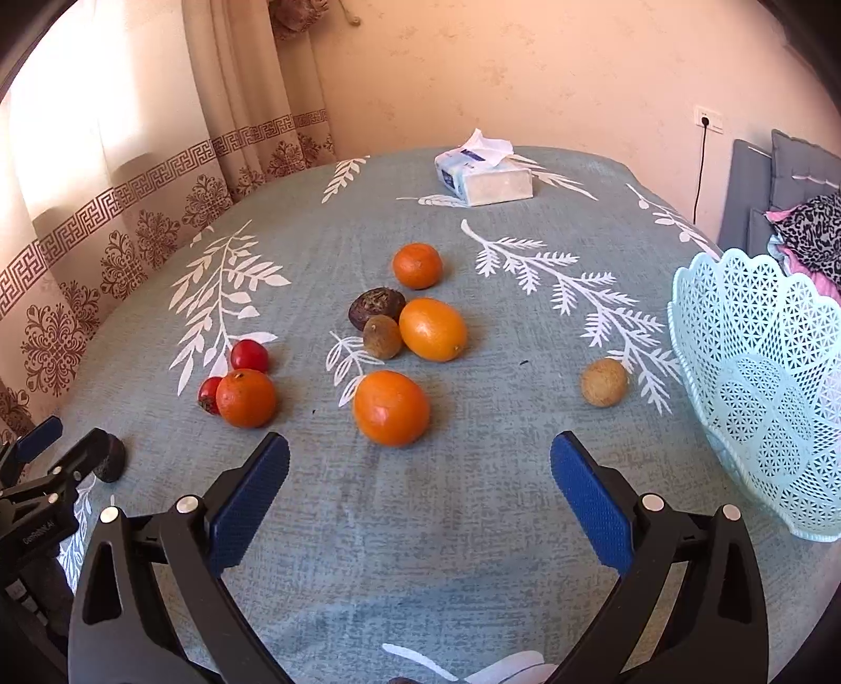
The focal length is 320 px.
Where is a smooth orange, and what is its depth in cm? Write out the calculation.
Pixel: (389, 407)
Edge pixels: (354, 397), (428, 421)
Apparent span = √((428 − 354)² + (421 − 397)²) = 78 px
Real span ≈ 3.9 cm
Depth = focal length × real span / apparent span = 320 × 3.9 / 78 = 16.0 cm
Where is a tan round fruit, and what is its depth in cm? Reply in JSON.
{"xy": [605, 376], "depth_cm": 14.8}
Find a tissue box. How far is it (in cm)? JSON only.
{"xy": [465, 172], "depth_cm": 33.7}
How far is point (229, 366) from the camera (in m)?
0.228
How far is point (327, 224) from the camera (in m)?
0.386
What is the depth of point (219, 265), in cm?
36.6
